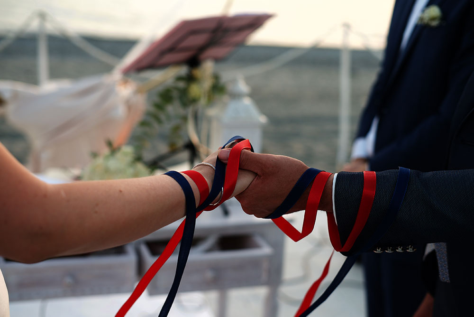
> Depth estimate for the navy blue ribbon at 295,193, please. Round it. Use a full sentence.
Seen from the camera, the navy blue ribbon at 295,193 lies at a depth of 1.2m.
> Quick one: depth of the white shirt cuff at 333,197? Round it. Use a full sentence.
The depth of the white shirt cuff at 333,197 is 1.2m.
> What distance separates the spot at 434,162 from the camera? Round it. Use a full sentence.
The z-distance from the camera to the spot at 434,162 is 1.5m.
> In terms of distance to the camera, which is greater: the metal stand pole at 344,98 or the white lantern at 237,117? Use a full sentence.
Out of the metal stand pole at 344,98 and the white lantern at 237,117, the one further from the camera is the metal stand pole.
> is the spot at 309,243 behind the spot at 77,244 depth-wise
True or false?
True
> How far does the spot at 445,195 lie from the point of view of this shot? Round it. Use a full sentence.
The spot at 445,195 sits 1.2m from the camera.
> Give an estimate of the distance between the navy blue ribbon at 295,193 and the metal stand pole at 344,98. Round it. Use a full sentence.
The vector from the navy blue ribbon at 295,193 to the metal stand pole at 344,98 has a length of 2.1m.
